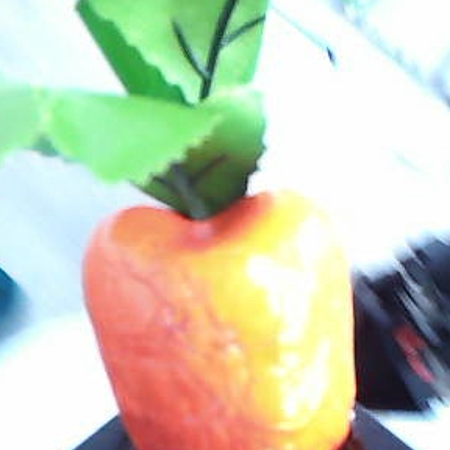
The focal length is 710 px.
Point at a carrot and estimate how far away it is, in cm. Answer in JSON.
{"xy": [230, 383], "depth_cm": 9.2}
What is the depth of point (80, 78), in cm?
65.4
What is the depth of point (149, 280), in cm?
8.8
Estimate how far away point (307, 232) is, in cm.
9.2
